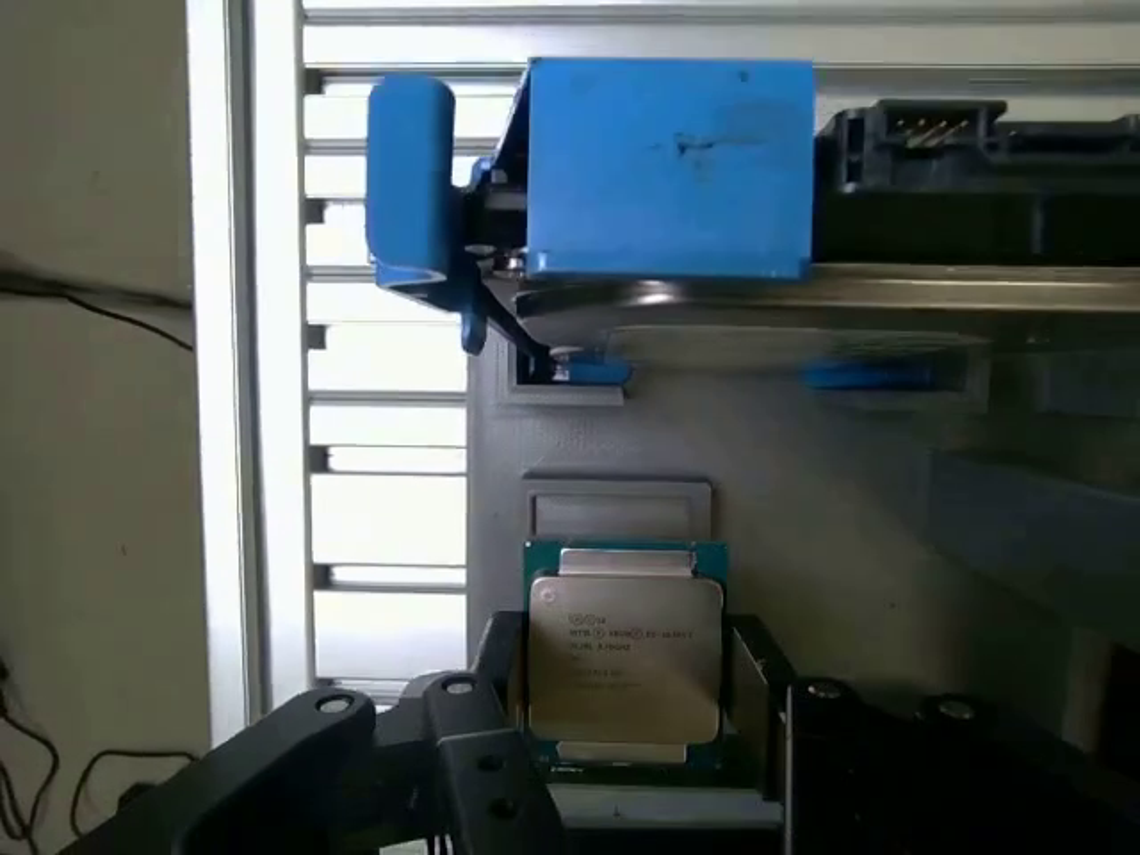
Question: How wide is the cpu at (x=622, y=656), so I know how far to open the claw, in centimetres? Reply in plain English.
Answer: The physical width of the cpu at (x=622, y=656) comes out to 3.9cm.

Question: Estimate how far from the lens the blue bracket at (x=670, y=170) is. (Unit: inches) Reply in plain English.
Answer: From where the picture was taken, the blue bracket at (x=670, y=170) is about 2.4in away.

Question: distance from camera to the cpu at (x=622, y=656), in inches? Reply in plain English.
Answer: The range from the camera to the cpu at (x=622, y=656) is 5.6in.

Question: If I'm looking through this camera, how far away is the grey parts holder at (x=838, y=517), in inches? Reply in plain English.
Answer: The camera is separated from the grey parts holder at (x=838, y=517) by 8.6in.

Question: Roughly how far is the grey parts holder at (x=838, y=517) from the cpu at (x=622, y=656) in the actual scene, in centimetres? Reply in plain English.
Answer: The vector from the grey parts holder at (x=838, y=517) to the cpu at (x=622, y=656) has a length of 10.7cm.

